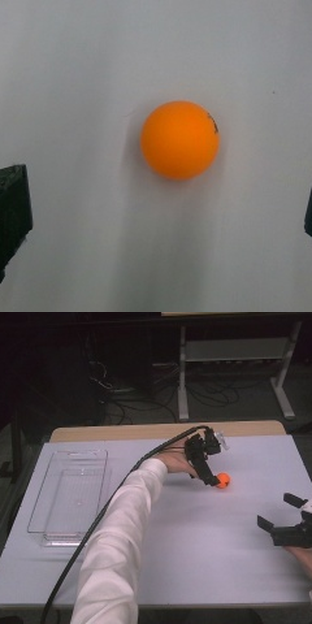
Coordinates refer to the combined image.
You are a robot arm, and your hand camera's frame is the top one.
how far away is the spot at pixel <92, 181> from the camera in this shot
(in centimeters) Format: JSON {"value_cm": 17.3}
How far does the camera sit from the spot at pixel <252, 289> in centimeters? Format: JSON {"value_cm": 15.4}
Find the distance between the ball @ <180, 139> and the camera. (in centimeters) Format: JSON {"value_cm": 13.4}
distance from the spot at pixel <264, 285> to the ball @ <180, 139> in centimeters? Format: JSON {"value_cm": 9.3}
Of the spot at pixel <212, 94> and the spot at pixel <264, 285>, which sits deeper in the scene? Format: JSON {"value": "spot at pixel <212, 94>"}
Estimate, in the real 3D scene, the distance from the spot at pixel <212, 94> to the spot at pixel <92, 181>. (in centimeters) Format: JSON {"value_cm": 9.3}
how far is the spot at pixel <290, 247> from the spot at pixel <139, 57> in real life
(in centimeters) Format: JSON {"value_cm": 14.7}
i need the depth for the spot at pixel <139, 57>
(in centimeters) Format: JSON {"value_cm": 19.0}
